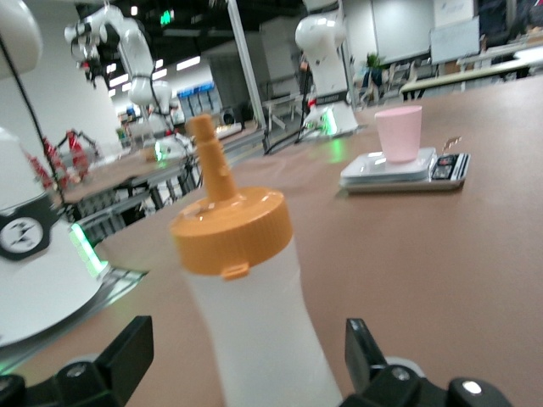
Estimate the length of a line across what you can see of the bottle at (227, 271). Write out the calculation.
True size ~ 4.9 cm
Edges: (187, 283), (296, 252)
Size in the image = sqrt((296 - 187)**2 + (283 - 252)**2) = 113 px
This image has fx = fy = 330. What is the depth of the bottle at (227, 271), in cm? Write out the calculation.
Distance = focal length * true size / size in the image = 330 * 4.9 / 113 = 14.3 cm
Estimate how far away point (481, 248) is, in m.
0.341
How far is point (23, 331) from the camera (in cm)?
36.5
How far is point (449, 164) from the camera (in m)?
0.546
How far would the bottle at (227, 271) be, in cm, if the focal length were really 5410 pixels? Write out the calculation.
Distance = focal length * true size / size in the image = 5410 * 4.9 / 113 = 234.6 cm
